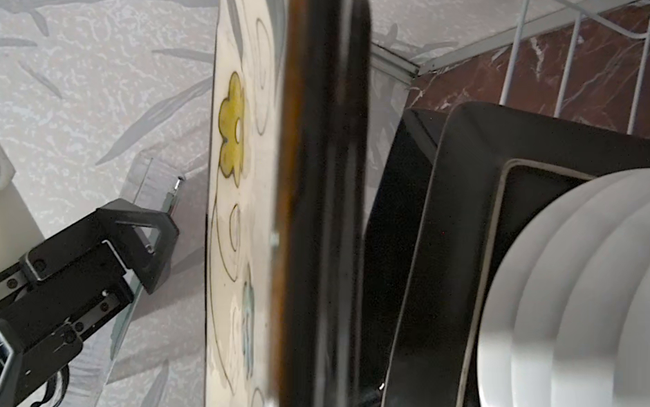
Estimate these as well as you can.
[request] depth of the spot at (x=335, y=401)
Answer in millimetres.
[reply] 69
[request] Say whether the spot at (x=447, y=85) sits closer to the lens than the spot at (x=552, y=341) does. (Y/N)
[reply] N
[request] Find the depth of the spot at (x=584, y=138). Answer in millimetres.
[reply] 270
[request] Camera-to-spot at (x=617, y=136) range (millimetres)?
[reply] 273
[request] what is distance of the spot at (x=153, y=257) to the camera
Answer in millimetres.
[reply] 318
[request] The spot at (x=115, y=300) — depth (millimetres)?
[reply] 323
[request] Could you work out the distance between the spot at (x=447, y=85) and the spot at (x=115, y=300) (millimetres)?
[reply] 561
